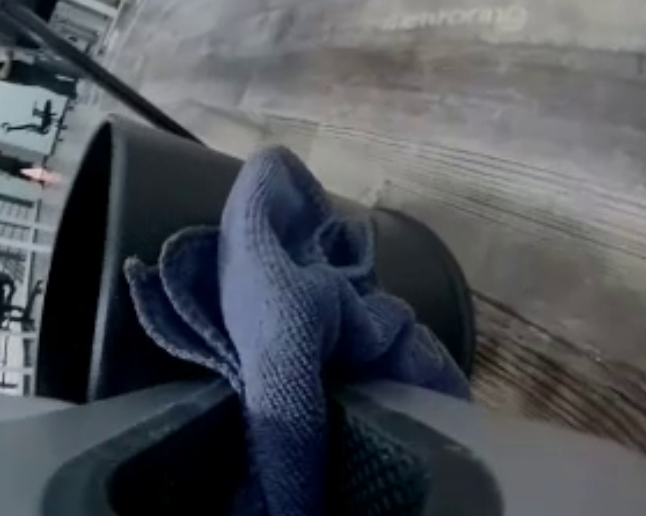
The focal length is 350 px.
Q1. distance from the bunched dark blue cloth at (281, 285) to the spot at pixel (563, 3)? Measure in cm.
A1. Best guess: 33.3 cm.

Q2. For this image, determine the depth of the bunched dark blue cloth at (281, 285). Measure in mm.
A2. That's 82 mm.

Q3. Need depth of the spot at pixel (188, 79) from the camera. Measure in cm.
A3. The camera is 77.3 cm from the spot at pixel (188, 79).

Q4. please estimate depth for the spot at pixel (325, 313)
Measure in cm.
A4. Depth: 8.6 cm.

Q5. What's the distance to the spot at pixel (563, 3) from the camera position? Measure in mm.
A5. It's about 220 mm away.

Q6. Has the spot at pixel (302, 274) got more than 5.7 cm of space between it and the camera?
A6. yes

